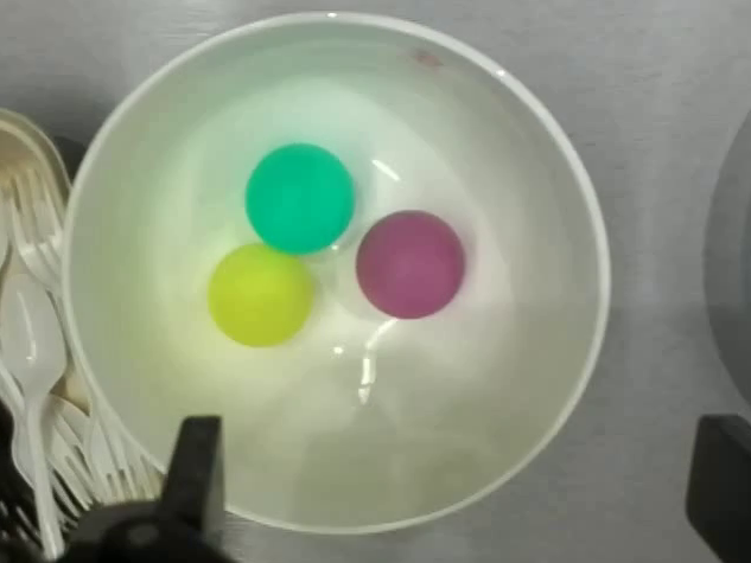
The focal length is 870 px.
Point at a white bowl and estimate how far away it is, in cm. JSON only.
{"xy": [390, 415], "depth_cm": 34.4}
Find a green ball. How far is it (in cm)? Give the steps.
Position in the image: (300, 196)
Edge pixels: (300, 144), (300, 254)
Apparent span = 254 − 144 = 110 px
Real span ≈ 3.8 cm
Depth = focal length × real span ÷ apparent span = 870 × 3.8 ÷ 110 = 30.1 cm
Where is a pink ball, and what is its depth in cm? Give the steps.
Position in the image: (411, 261)
Edge pixels: (356, 264), (464, 264)
Apparent span = 464 − 356 = 108 px
Real span ≈ 4.0 cm
Depth = focal length × real span ÷ apparent span = 870 × 4.0 ÷ 108 = 32.2 cm
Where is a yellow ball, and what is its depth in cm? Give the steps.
Position in the image: (259, 285)
Edge pixels: (210, 278), (307, 314)
Apparent span = √((307 − 210)² + (314 − 278)²) = 103 px
Real span ≈ 4.1 cm
Depth = focal length × real span ÷ apparent span = 870 × 4.1 ÷ 103 = 34.6 cm
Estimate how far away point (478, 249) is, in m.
0.331
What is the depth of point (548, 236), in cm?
29.0
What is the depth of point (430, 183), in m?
0.328
